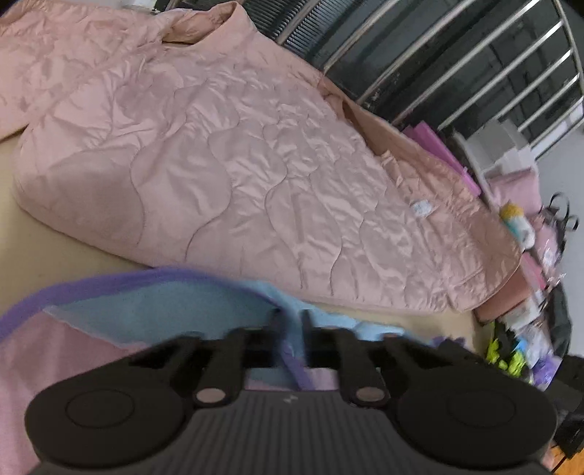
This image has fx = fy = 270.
What depth would a depth sensor at the camera report for the surface at (411, 256)?

37.3 centimeters.

whether the surface at (362, 155) is farther from the viewer than the surface at (240, 140)

Yes.

what depth is the surface at (395, 175) at

51.2 centimeters.

the depth at the surface at (343, 240)?

27.8 centimeters.

From the camera's point of view, is the surface at (312, 361) or the surface at (499, 83) farther away?

The surface at (499, 83).

How far apart are the surface at (395, 175) and the surface at (240, 140) in real space, point to point?

36.3 centimeters.

